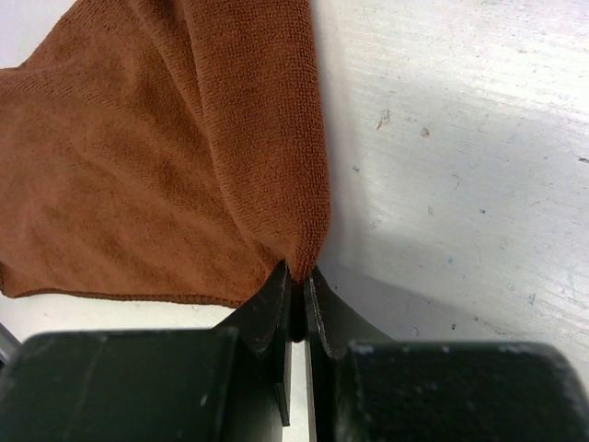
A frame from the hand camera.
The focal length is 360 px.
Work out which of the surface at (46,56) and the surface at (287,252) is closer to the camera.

the surface at (287,252)

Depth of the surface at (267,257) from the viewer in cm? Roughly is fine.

~15 centimeters

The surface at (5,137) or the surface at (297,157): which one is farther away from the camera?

the surface at (5,137)

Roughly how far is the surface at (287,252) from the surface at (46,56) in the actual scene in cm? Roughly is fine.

~17 centimeters

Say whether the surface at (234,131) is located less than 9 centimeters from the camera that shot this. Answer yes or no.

no

